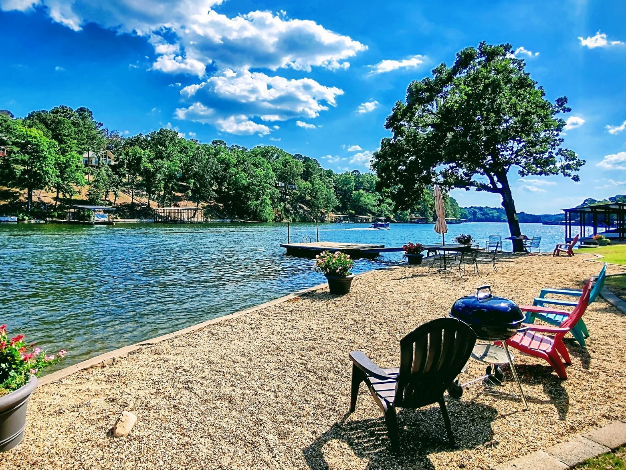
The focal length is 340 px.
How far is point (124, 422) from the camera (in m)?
3.385
